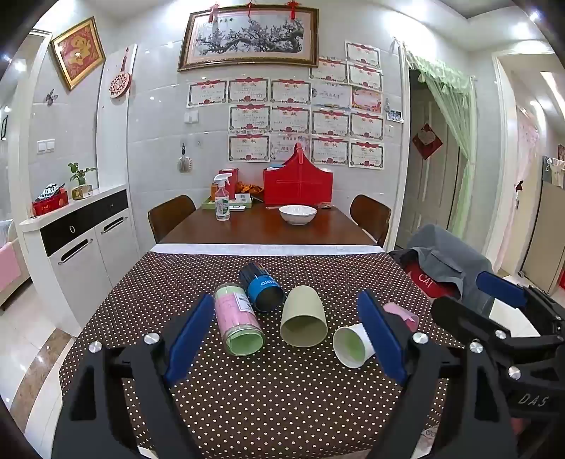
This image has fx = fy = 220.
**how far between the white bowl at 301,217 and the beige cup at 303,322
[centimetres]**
Around 58.0 cm

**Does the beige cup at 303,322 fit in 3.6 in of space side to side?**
Yes

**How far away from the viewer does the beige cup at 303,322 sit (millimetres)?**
Around 372 mm

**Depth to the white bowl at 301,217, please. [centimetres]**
Around 90.2 cm

